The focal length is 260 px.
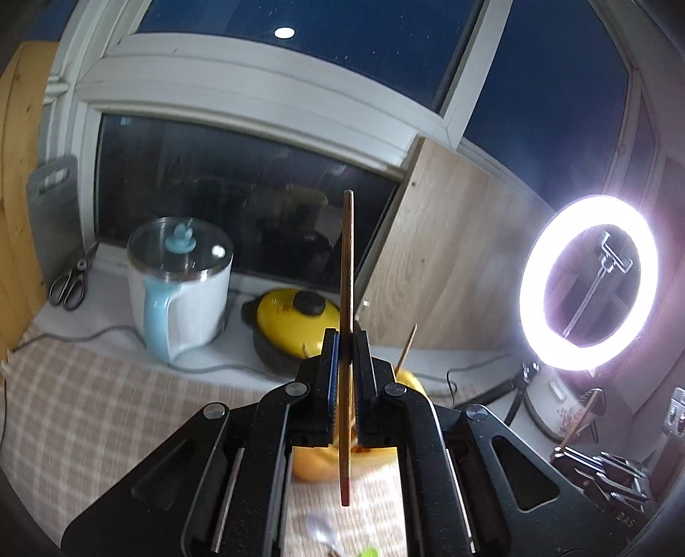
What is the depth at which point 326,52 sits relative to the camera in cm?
31.7

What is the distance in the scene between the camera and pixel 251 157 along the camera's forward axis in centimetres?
42.2

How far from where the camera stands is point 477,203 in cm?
46.1

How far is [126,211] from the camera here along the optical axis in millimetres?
405

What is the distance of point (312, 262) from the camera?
57.2 cm

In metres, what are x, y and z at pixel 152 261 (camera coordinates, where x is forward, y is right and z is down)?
(0.279, -0.249, -0.013)

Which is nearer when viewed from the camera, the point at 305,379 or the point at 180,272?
the point at 305,379

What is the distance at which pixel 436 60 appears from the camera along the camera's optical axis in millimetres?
347

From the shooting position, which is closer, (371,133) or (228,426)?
(228,426)

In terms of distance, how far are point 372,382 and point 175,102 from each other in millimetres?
446

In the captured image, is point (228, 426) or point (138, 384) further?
point (138, 384)

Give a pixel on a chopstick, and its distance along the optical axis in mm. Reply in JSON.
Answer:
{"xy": [347, 278], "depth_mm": 122}

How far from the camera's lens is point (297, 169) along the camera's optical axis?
0.454 metres

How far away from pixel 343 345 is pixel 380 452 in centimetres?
15.7

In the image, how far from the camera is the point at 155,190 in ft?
1.330

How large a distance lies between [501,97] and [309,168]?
18.15 inches

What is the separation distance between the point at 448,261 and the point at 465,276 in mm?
68

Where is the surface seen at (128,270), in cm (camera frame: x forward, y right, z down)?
(27.6, -29.7, -0.1)
